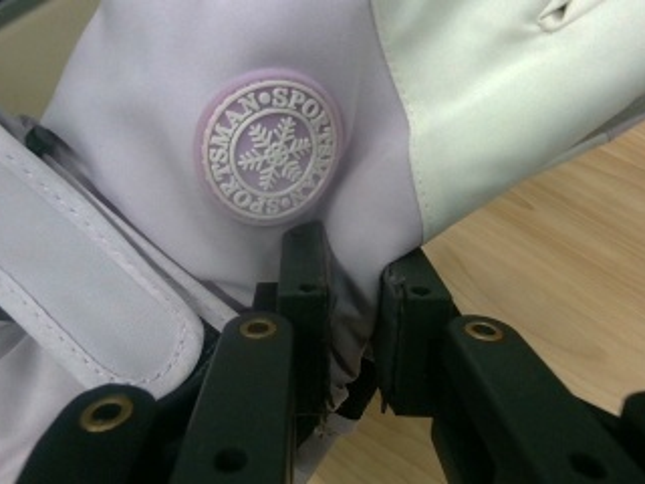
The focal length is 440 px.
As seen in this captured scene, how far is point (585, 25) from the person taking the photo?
7.9 cm

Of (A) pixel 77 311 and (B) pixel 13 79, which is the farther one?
(B) pixel 13 79

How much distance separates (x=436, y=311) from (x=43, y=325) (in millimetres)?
67

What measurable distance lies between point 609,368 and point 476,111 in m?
0.22

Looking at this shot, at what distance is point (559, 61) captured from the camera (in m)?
0.08

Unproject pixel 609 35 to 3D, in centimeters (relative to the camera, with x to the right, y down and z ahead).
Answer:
(5.0, -3.6, 7.9)

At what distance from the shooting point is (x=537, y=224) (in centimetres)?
27.7

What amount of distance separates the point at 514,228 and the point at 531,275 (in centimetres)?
3.2

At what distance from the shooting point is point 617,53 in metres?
0.08

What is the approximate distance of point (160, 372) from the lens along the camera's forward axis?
0.242 ft

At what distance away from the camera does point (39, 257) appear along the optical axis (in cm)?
7.1

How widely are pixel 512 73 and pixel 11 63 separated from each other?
13.46 inches

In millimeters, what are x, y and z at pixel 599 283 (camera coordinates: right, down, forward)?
(158, 24, 257)

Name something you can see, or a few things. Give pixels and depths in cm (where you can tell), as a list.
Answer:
- cuff strap (47, 263): 7.1 cm
- round snowflake badge (273, 144)

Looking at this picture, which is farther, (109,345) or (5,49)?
(5,49)

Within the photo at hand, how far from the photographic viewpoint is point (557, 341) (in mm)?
243

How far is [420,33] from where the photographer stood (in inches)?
3.05

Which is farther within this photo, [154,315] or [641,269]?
[641,269]
